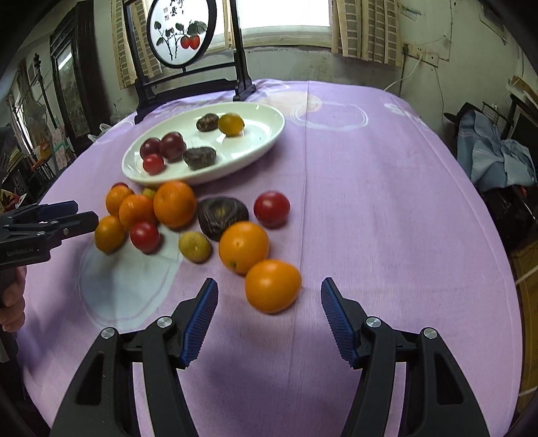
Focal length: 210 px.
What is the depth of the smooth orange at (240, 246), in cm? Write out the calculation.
Physical size ≈ 3.9 cm
Edge pixels: (222, 262), (263, 229)
Size in pixels = √((263 - 222)² + (262 - 229)²) = 53 px
Distance = focal length · physical size / size in pixels = 210 · 3.9 / 53 = 15.5 cm
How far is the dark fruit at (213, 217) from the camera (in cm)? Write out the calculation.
Physical size ≈ 4.2 cm
Edge pixels: (200, 227), (238, 200)
Size in pixels = √((238 - 200)² + (227 - 200)²) = 47 px
Distance = focal length · physical size / size in pixels = 210 · 4.2 / 47 = 18.8 cm
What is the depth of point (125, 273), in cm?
16.7
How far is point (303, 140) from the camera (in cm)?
28.5
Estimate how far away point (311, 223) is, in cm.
18.9
